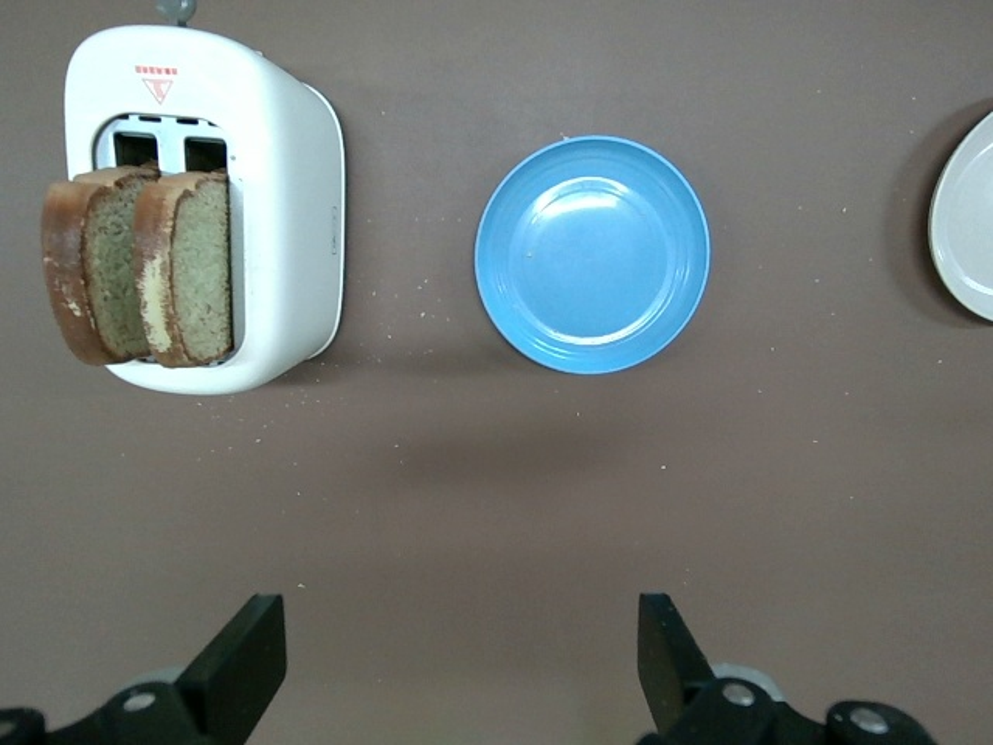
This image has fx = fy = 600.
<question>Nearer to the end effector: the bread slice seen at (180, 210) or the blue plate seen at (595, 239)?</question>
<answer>the bread slice</answer>
